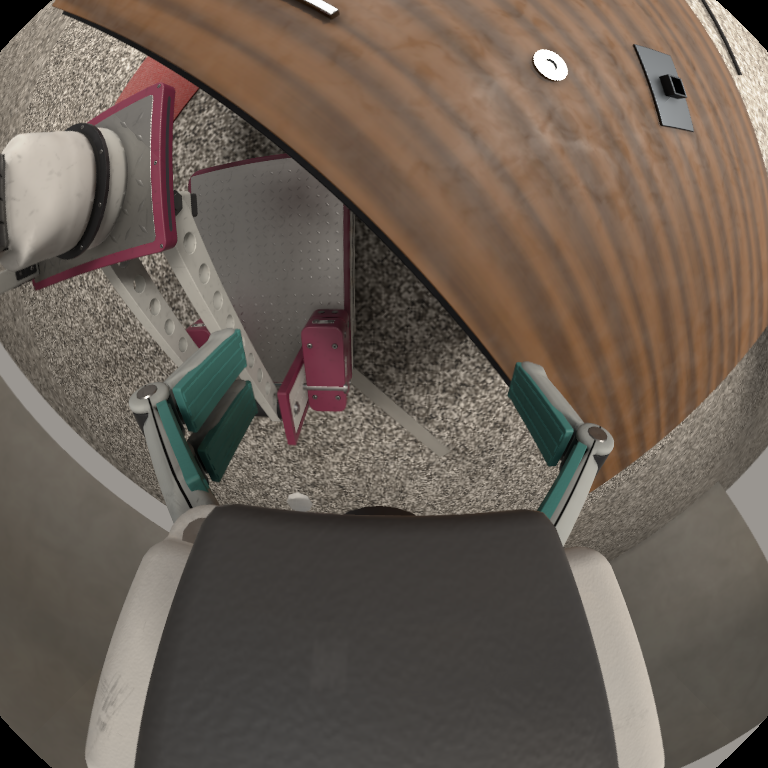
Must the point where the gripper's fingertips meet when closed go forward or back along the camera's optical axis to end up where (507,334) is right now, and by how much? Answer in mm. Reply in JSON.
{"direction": "forward", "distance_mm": 198}

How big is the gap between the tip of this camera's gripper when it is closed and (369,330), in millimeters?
1125

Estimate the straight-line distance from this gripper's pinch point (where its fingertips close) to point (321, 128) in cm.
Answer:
25.7

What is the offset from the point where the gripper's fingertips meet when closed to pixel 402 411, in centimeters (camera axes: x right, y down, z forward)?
(8.9, 13.4, 131.0)

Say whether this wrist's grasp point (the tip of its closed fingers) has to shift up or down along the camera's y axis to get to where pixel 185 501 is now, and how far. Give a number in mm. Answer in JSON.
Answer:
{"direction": "down", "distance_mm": 29}

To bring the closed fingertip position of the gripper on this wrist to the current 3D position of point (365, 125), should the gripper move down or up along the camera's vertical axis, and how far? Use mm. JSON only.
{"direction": "up", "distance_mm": 237}

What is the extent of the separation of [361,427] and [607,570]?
149.8 centimetres

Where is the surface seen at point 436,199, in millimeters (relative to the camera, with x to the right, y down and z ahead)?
(50, -177, 255)

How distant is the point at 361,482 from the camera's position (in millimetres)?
1745

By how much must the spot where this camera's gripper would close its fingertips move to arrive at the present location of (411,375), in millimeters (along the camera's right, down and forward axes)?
(123, -34, 1218)

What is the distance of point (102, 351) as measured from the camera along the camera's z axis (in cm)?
125.5

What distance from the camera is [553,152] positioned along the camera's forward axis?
216 mm

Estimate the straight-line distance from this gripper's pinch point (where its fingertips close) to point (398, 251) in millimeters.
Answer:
238

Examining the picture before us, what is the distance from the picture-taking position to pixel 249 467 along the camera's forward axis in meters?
1.70

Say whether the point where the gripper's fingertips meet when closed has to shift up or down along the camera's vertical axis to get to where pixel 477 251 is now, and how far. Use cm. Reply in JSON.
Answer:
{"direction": "up", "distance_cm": 13.1}

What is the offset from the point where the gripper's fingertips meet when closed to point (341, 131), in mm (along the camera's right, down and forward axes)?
(-38, -233, 84)

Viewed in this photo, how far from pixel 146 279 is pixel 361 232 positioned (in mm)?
790

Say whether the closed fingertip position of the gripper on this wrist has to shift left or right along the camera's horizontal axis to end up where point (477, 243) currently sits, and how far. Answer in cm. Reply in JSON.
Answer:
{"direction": "right", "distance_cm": 9.6}

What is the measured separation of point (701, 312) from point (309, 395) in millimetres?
989

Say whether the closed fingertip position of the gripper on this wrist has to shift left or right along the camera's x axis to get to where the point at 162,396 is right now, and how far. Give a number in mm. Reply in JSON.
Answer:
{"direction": "left", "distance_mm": 65}
